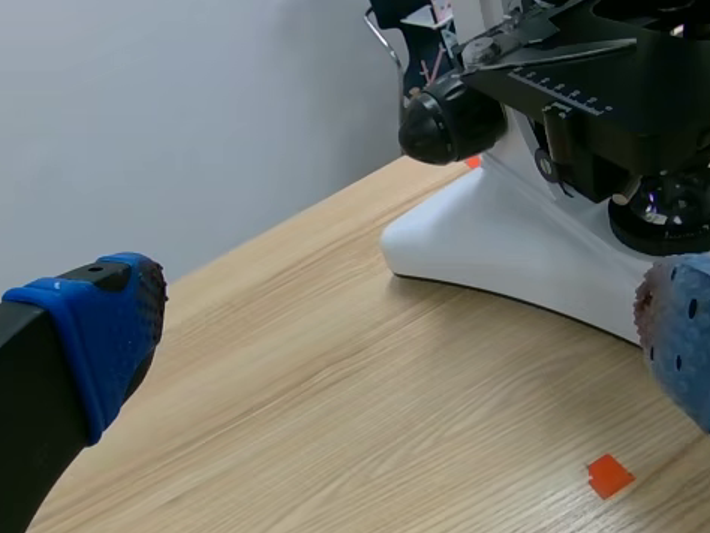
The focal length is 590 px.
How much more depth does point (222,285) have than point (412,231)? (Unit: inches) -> approx. 4.7 inches
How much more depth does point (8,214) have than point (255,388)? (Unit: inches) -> approx. 25.6 inches
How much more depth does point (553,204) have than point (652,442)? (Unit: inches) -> approx. 2.2 inches
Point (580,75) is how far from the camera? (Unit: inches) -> approx. 9.3 inches
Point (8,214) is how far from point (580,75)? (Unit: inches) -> approx. 44.5 inches
